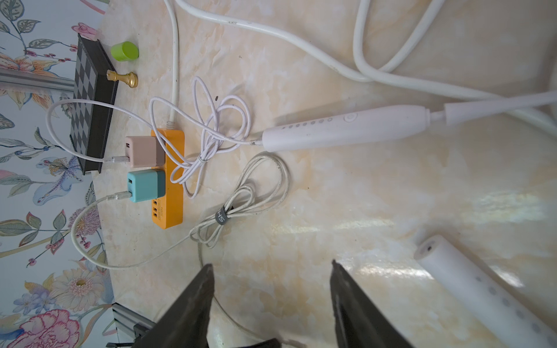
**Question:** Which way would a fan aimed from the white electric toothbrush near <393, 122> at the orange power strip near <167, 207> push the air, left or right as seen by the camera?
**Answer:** left

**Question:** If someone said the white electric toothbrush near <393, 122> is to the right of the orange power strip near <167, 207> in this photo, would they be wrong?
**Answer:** no

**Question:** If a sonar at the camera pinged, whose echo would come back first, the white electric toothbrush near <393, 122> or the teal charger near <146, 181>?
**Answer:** the white electric toothbrush

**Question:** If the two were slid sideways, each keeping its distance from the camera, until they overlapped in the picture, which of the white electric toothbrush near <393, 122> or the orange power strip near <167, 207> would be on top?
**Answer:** the white electric toothbrush

